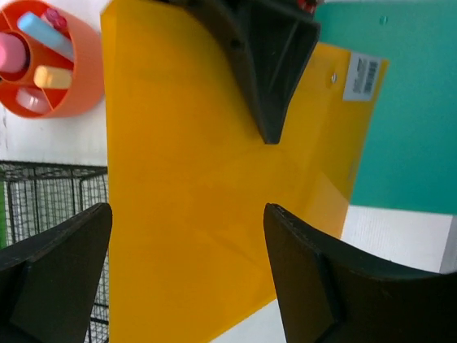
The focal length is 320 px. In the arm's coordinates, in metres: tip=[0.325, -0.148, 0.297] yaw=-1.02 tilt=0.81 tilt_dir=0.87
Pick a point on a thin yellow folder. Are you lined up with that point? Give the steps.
Thin yellow folder: at (193, 172)
Spot straight below the gripper: (215, 192)
Offset right in the picture ~ -0.009 m
Offset up in the picture ~ 0.014 m
Picture right, in the arm's axes = (cos(yaw), sin(yaw)) = (cos(-1.02), sin(-1.02)) = (0.523, -0.852)
Picture up, in the arm's axes = (-sin(yaw), cos(yaw)) = (0.852, 0.523)
Move = offset right * picture right + offset up * picture up = -0.009 * (0.523, -0.852) + 0.014 * (0.852, 0.523) = (0.007, 0.015) m
New position = tip + move = (0.325, -0.148) + (0.007, 0.015) = (0.332, -0.133) m
Distance to move = sqrt(0.007**2 + 0.015**2) = 0.017 m
Lined up (within 0.02 m)? 0.017 < 0.02, so yes
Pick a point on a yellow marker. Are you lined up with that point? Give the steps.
Yellow marker: at (47, 76)
Spot straight below the gripper: (215, 192)
Offset right in the picture ~ -0.217 m
Offset up in the picture ~ 0.101 m
Picture right, in the arm's axes = (cos(yaw), sin(yaw)) = (cos(-1.02), sin(-1.02)) = (0.523, -0.852)
Picture up, in the arm's axes = (-sin(yaw), cos(yaw)) = (0.852, 0.523)
Move = offset right * picture right + offset up * picture up = -0.217 * (0.523, -0.852) + 0.101 * (0.852, 0.523) = (-0.027, 0.238) m
New position = tip + move = (0.325, -0.148) + (-0.027, 0.238) = (0.298, 0.090) m
Distance to move = sqrt((-0.027)**2 + 0.238**2) = 0.240 m
Lined up (within 0.02 m)? 0.240 >= 0.02, so no
